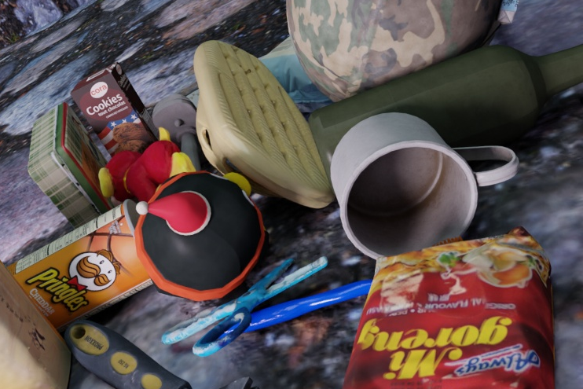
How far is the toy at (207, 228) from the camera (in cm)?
52.6
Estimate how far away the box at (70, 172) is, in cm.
80.8
